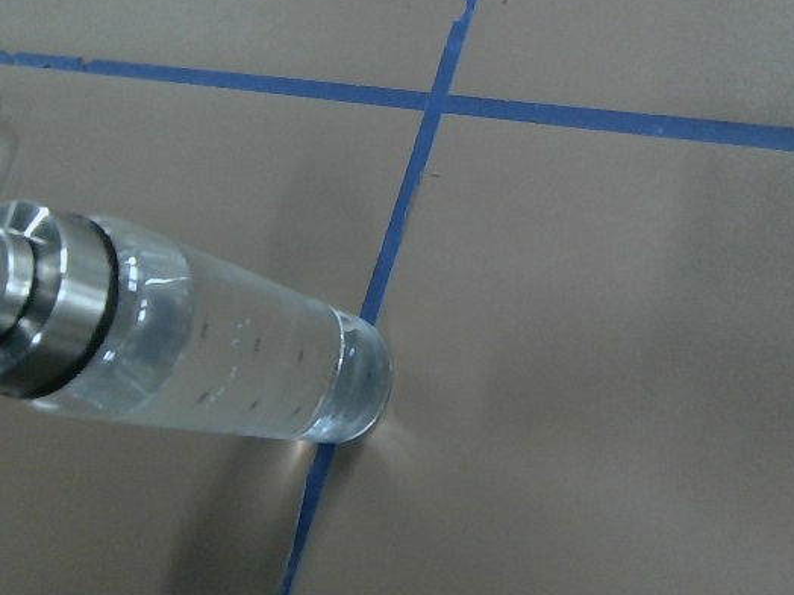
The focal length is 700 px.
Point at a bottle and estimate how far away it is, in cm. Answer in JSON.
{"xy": [129, 326], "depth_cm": 19.5}
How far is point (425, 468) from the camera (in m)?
0.306
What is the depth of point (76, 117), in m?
0.443
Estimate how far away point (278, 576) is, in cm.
31.7
